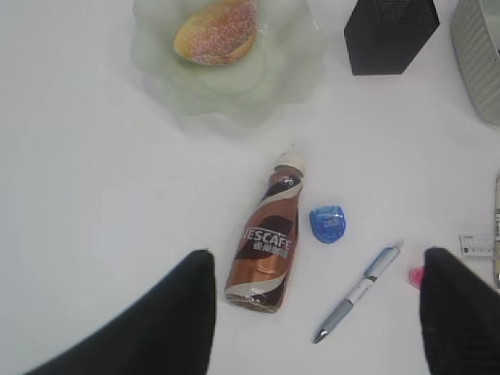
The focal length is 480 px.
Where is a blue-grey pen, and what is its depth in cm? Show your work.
Pixel: (389, 253)
Opposite edges: (313, 342), (399, 242)
Size in pixels = sqrt((399 - 313)^2 + (342 - 242)^2) = 132 px
Actual size ≈ 14.6 cm
Depth = focal length * actual size / size in pixels = 480 * 14.6 / 132 = 53.1 cm
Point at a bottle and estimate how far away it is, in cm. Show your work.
Pixel: (265, 250)
Opposite edges: (247, 222), (298, 237)
Size in pixels = sqrt((298 - 247)^2 + (237 - 222)^2) = 53 px
Actual size ≈ 5.4 cm
Depth = focal length * actual size / size in pixels = 480 * 5.4 / 53 = 48.9 cm
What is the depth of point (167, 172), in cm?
52.1
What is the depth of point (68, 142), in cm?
51.0
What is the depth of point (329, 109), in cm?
59.5
